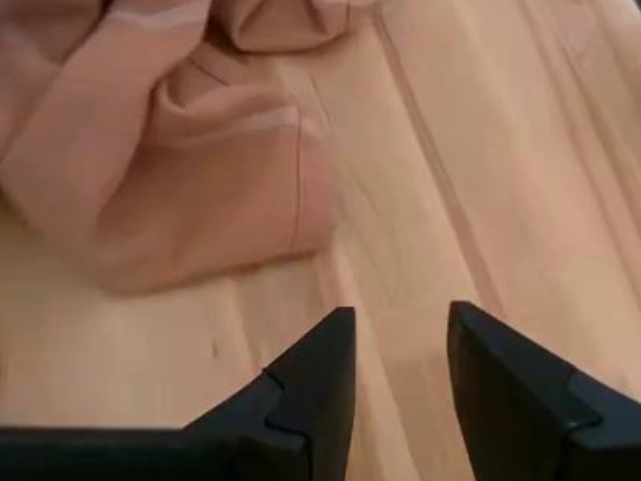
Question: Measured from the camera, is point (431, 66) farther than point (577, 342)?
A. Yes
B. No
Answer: A

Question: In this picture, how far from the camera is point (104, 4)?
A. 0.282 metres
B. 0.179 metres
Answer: B

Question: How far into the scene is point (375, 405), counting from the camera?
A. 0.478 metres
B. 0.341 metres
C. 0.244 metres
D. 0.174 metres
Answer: D

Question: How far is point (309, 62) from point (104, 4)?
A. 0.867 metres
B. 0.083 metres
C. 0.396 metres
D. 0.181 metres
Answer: B

